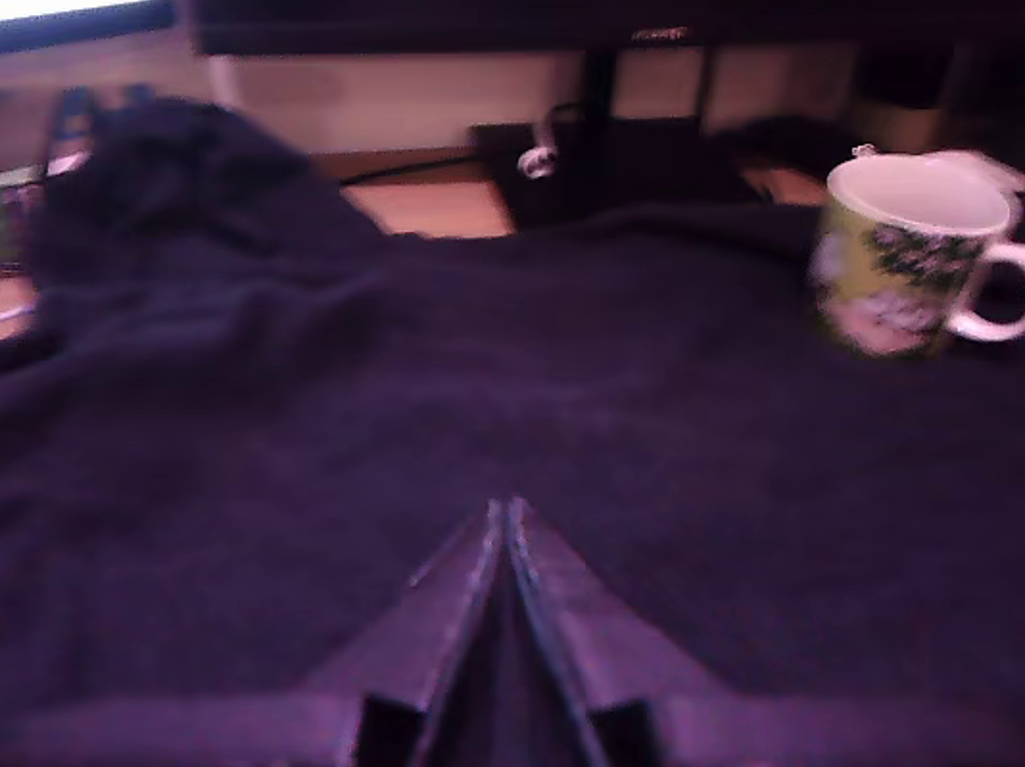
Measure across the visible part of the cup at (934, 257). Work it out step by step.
True span ≈ 10.0 cm
Endpoints: (934, 160), (934, 351)
Apparent span = 351 - 160 = 191 px
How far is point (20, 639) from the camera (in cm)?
28.2
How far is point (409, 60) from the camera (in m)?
0.631
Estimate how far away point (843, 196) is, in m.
0.417
